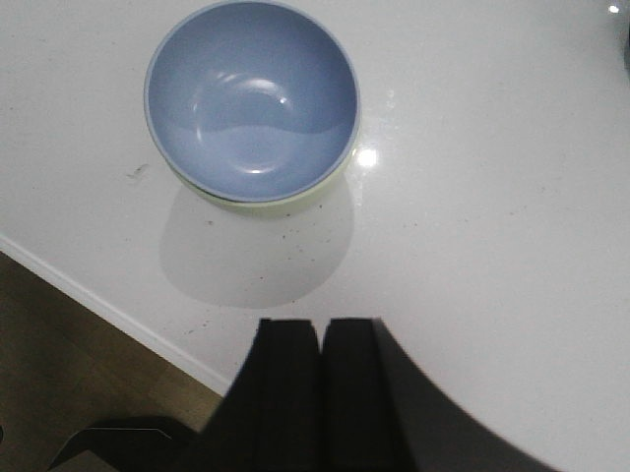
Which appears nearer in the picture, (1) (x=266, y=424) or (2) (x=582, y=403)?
(1) (x=266, y=424)

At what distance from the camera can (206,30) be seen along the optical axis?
1.051 feet

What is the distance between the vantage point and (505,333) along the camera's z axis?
31.5cm

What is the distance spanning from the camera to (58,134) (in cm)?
39.3

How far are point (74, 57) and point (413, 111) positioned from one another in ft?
0.972

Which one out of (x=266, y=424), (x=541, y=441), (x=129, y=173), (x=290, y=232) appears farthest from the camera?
(x=129, y=173)

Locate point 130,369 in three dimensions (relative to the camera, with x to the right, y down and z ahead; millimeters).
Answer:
(-367, 293, 989)

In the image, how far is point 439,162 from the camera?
0.369 metres

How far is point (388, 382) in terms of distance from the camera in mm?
88

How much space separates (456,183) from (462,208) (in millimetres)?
21

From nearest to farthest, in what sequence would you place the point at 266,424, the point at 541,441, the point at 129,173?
1. the point at 266,424
2. the point at 541,441
3. the point at 129,173

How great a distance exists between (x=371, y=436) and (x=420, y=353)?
0.244m

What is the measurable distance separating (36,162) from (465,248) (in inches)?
13.04

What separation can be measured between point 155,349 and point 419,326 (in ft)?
0.571

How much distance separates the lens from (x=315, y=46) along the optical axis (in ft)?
1.106

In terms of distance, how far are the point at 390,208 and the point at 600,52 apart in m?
0.233

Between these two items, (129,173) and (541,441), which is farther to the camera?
(129,173)

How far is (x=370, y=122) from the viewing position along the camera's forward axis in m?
0.388

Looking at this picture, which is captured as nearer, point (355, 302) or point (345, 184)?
point (355, 302)

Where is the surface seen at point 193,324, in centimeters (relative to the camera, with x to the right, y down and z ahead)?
(-7.9, 6.7, 32.4)

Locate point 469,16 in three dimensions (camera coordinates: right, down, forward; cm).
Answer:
(13.9, -18.4, 43.1)

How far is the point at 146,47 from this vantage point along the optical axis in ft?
1.406

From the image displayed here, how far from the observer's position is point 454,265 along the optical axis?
0.335m
